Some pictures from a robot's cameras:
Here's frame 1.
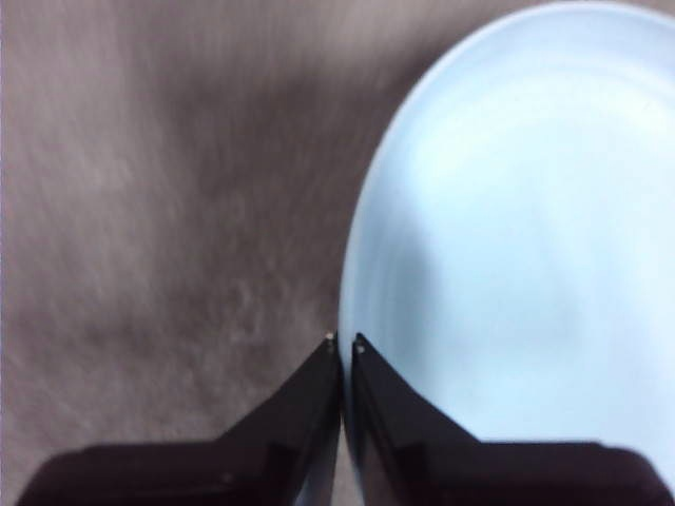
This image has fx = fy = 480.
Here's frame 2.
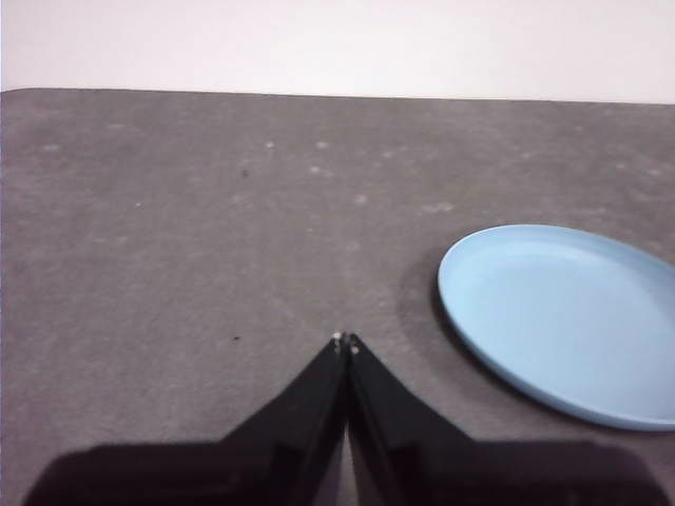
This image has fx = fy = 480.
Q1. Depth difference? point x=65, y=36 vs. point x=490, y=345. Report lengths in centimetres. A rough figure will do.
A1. 35 cm behind.

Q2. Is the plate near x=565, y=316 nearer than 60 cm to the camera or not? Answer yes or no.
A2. Yes

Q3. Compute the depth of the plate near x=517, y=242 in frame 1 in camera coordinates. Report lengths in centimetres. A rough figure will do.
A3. Maybe 17 cm.

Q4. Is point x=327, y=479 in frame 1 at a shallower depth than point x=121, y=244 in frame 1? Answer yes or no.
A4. Yes

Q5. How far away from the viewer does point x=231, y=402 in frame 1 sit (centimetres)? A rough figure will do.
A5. Close to 17 cm.

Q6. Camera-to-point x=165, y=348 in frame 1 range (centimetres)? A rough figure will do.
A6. Somewhere near 17 cm.

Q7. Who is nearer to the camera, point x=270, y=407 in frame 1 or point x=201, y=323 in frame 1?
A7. Point x=270, y=407 in frame 1 is in front.

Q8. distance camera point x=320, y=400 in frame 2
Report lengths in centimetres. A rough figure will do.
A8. About 9 cm from the camera.

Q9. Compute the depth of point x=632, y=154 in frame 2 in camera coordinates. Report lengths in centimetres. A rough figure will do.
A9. I'd estimate 63 cm.

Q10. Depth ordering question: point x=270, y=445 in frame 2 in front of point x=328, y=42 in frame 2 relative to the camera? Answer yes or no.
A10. Yes

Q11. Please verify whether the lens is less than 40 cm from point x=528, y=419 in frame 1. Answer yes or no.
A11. Yes

